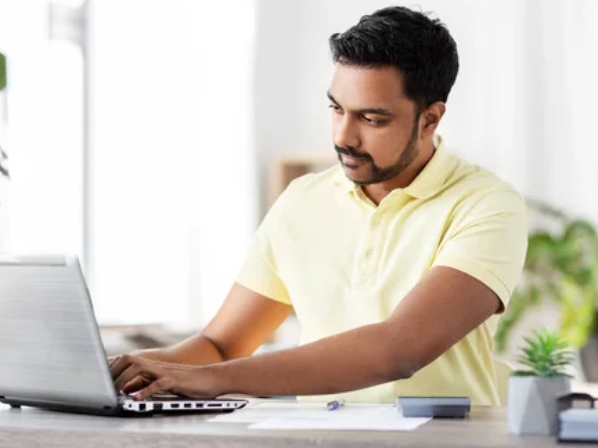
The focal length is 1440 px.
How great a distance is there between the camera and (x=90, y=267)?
524cm

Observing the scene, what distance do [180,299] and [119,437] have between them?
3726 millimetres

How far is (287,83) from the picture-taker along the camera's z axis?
6496mm

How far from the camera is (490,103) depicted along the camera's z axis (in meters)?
6.18

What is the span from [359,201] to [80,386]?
28.1 inches

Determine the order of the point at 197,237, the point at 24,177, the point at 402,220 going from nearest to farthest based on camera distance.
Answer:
the point at 402,220
the point at 24,177
the point at 197,237

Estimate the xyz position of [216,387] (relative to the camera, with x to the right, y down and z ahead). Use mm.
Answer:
(-112, 224, 1967)

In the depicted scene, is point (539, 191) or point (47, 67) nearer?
point (47, 67)

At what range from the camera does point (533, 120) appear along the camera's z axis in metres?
6.19

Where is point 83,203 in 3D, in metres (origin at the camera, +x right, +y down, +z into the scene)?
(-0.79, -0.07, 5.28)

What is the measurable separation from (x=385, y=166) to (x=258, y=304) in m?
0.37

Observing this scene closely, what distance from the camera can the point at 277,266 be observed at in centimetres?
251

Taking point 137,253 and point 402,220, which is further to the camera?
point 137,253

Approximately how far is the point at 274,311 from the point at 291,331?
3258mm

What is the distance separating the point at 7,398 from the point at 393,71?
2.60 ft

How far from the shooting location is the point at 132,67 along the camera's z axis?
5400 mm

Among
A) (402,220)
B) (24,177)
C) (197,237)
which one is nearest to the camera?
(402,220)

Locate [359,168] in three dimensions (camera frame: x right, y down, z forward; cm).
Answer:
(10, -9, 232)

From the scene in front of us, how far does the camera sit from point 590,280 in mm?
5745

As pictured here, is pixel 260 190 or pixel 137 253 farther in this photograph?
pixel 260 190

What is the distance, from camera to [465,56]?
625cm

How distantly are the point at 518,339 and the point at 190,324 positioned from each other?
1.49m

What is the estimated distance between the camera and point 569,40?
6157 mm
